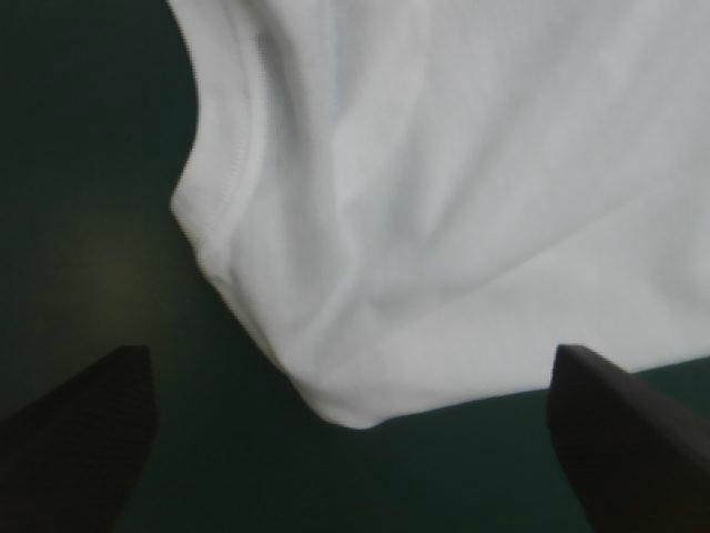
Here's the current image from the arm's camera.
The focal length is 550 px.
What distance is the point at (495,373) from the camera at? 0.230 metres, roughly.
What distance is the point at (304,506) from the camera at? 0.232 metres, roughly.
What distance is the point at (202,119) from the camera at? 0.213 metres, roughly.
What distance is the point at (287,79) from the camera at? 0.212 metres, roughly.
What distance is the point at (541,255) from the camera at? 0.226 metres, roughly.
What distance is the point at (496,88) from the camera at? 0.218 metres, roughly.
